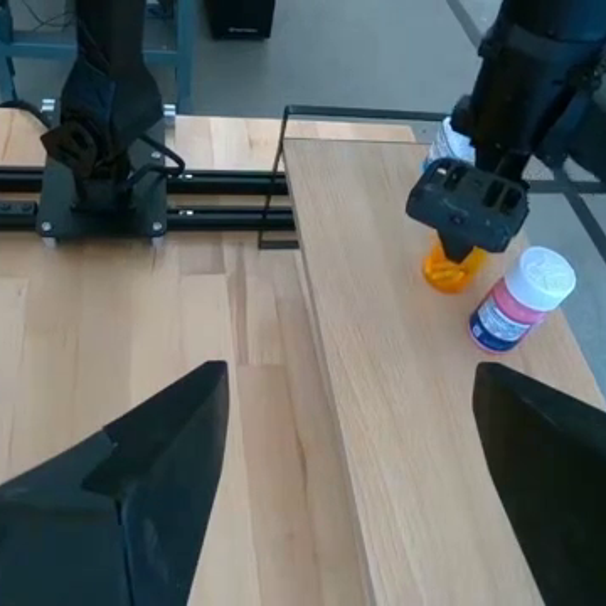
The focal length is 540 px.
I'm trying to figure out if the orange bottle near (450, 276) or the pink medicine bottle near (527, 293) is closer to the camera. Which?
Closer: the pink medicine bottle

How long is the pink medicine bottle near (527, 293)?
That's around 79 mm.

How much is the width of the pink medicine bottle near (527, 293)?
roughly 37 mm

